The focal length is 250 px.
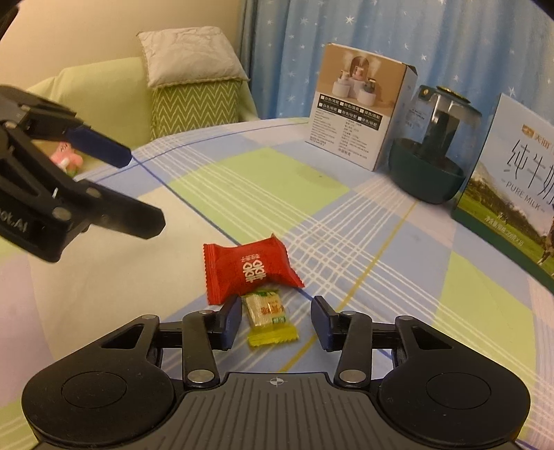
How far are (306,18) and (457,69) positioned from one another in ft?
2.24

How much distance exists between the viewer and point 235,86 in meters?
0.98

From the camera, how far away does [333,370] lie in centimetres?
14.1

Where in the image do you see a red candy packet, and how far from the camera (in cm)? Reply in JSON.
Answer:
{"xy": [247, 268], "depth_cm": 16.9}

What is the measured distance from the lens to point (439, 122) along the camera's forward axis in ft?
0.93

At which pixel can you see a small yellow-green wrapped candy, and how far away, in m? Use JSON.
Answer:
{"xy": [268, 317], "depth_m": 0.155}

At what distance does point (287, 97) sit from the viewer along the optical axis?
101.2 cm

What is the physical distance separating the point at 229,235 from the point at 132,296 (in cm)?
9.5

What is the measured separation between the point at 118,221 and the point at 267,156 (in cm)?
27.7

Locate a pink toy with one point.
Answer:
(67,159)

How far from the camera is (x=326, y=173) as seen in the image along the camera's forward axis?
1.108ft

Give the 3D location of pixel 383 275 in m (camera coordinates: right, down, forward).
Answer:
(0.092, 0.031, 0.207)

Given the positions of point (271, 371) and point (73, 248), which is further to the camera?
point (73, 248)

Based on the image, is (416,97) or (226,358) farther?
(416,97)

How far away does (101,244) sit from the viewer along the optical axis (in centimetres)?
18.8

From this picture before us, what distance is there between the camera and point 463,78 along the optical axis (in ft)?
1.33

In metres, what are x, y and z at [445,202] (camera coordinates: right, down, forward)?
(0.254, -0.056, 0.327)

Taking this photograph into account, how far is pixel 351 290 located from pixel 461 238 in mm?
204

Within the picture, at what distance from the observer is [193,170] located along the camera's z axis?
298mm

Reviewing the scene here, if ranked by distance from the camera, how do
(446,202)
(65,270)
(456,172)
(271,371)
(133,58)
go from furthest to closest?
(133,58) → (446,202) → (456,172) → (65,270) → (271,371)
